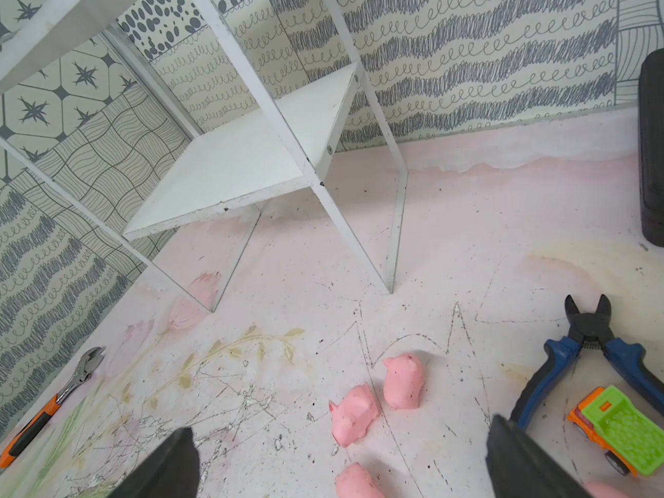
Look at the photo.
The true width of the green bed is 2.5 centimeters.
